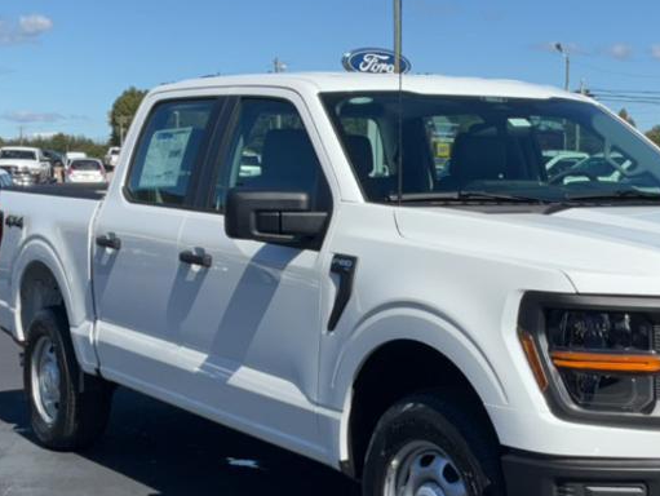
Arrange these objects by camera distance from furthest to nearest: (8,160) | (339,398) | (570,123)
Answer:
1. (8,160)
2. (570,123)
3. (339,398)

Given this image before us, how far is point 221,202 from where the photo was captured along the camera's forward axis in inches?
247

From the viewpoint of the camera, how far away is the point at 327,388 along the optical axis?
532 cm

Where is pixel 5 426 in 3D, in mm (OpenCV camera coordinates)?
(-2035, 1130, 8752)

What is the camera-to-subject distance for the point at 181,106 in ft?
22.9

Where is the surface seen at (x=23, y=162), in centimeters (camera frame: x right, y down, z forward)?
(-1050, -293, 4845)

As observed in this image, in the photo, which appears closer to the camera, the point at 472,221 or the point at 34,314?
the point at 472,221

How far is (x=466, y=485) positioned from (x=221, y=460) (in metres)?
3.32

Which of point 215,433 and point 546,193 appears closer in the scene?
point 546,193

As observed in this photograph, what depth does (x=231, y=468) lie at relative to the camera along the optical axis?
295 inches

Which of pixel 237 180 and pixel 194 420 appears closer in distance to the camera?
pixel 237 180

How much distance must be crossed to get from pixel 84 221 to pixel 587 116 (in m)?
2.77

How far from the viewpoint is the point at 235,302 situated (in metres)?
5.95

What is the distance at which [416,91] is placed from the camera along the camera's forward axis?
19.9 feet

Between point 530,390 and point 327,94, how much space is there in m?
2.07

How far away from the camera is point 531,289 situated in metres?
4.32

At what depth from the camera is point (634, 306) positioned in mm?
4147

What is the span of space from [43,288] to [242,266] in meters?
2.51

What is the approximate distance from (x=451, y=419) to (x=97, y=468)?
3.42 m

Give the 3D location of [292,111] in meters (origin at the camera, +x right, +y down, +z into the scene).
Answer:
(-0.16, -0.59, 5.97)

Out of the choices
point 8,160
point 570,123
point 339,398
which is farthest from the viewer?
point 8,160

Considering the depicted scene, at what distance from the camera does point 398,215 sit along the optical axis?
5.13 meters

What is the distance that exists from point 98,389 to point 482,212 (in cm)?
322
